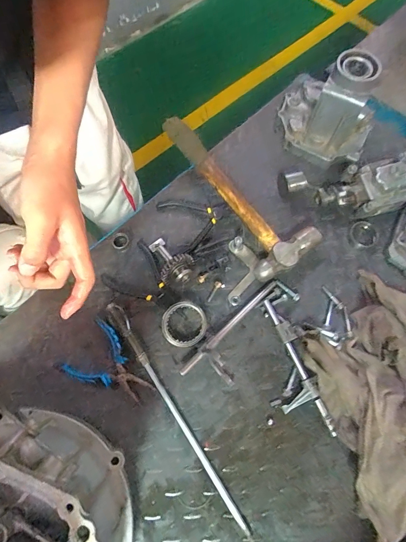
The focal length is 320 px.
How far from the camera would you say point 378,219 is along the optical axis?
617 mm

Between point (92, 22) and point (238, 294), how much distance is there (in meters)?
0.418

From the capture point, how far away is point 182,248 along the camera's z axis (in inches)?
23.67

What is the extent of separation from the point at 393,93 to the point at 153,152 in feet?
3.538

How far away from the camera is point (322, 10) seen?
5.993 feet

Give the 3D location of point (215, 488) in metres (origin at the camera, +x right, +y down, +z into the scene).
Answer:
(0.018, 0.311, 0.461)

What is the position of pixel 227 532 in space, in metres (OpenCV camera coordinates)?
(0.034, 0.361, 0.446)

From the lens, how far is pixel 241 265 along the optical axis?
0.586 meters

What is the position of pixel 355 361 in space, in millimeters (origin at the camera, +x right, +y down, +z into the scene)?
(244, 145, 517)

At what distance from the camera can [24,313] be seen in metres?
0.540

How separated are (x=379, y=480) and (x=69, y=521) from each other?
383 millimetres

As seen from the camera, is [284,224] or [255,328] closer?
[255,328]

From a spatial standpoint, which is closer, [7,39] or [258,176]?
[7,39]

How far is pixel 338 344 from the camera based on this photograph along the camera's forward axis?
530 mm

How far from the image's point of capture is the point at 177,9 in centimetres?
190.5

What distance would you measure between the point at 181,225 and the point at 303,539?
20.32 inches

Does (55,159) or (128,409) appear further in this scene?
(128,409)

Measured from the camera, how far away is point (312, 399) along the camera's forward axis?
49.4 cm

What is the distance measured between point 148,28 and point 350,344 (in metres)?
2.072

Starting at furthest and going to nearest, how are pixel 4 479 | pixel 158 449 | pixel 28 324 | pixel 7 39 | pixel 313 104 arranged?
1. pixel 313 104
2. pixel 28 324
3. pixel 158 449
4. pixel 7 39
5. pixel 4 479

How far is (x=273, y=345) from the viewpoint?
537 millimetres

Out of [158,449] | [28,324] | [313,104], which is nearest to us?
[158,449]

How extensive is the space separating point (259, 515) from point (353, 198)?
519mm
